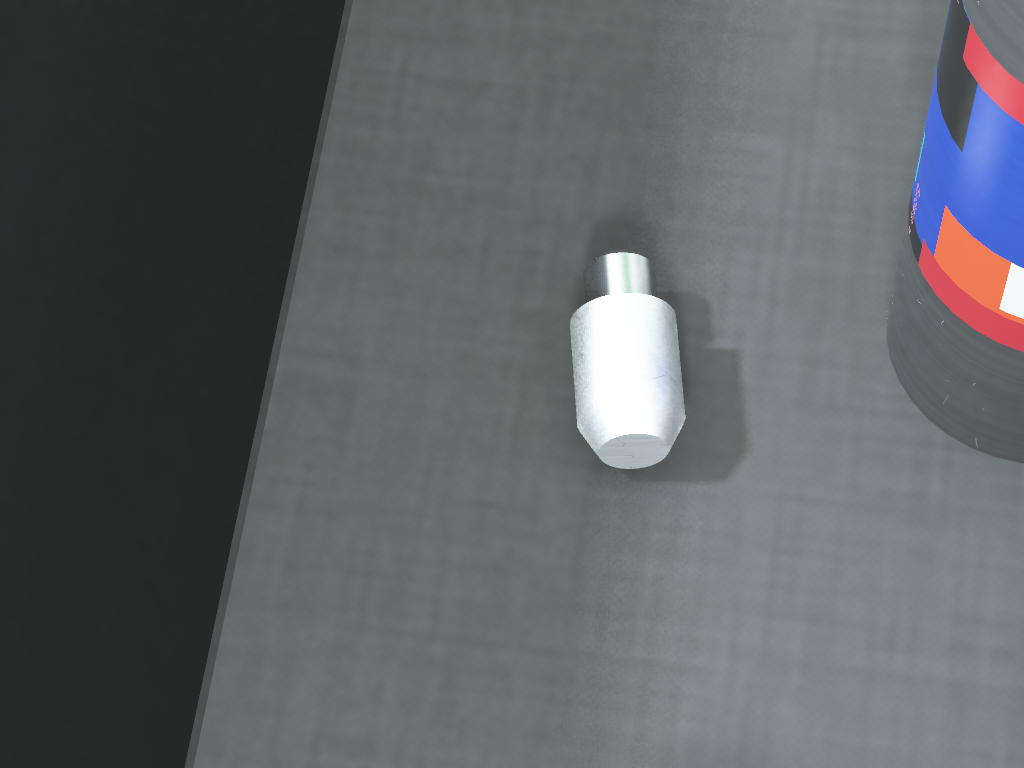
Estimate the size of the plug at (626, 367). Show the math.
Real size ≈ 4.5 cm
Edges: (618, 250), (634, 468)
Size in the image = sqrt((634 - 618)^2 + (468 - 250)^2) = 219 px
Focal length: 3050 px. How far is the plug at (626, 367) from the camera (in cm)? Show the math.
Depth = focal length * real size / size in the image = 3050 * 4.5 / 219 = 62.7 cm
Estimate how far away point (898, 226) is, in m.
0.637
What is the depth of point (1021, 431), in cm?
59.8
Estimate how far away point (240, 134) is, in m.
0.901
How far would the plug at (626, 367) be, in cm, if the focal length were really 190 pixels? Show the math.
Depth = focal length * real size / size in the image = 190 * 4.5 / 219 = 3.9 cm
